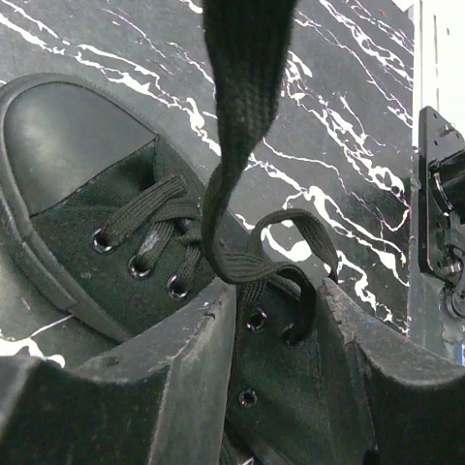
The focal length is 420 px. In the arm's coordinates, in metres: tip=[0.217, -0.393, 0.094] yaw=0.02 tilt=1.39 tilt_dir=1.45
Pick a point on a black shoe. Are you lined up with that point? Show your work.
Black shoe: at (93, 189)
Going straight down, the gripper lands at: (247, 298)
Error right in the picture ≈ -0.060 m
Error up in the picture ≈ 0.033 m
Picture right, in the arm's axes = (cos(yaw), sin(yaw)) = (cos(0.02), sin(0.02)) = (1.000, 0.020)
Picture up, in the arm's axes = (-sin(yaw), cos(yaw)) = (-0.020, 1.000)
Move = error right * picture right + error up * picture up = -0.060 * (1.000, 0.020) + 0.033 * (-0.020, 1.000) = (-0.061, 0.032) m
New position = tip + move = (0.217, -0.393) + (-0.061, 0.032) = (0.156, -0.361) m
Length of the move = sqrt((-0.061)^2 + 0.032^2) = 0.069 m
Lined up (within 0.02 m)? 0.069 >= 0.02, so no
